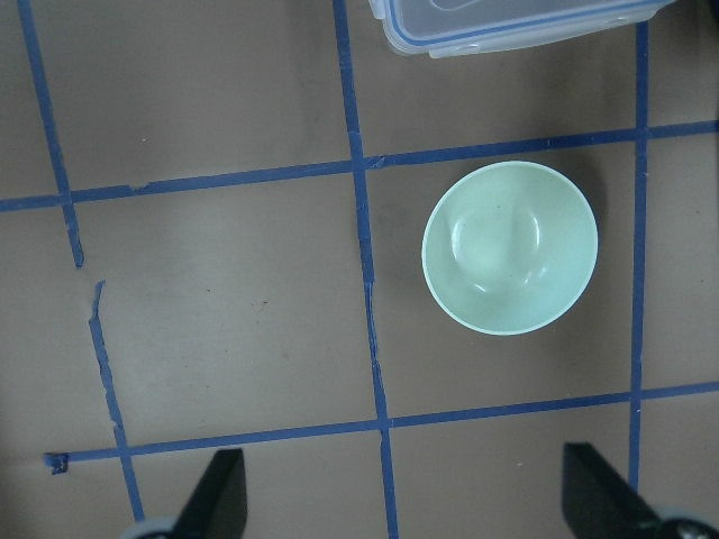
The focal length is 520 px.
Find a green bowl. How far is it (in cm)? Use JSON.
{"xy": [510, 240], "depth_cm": 44.8}
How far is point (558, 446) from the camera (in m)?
0.498
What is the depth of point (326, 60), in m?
0.416
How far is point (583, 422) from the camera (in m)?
0.493
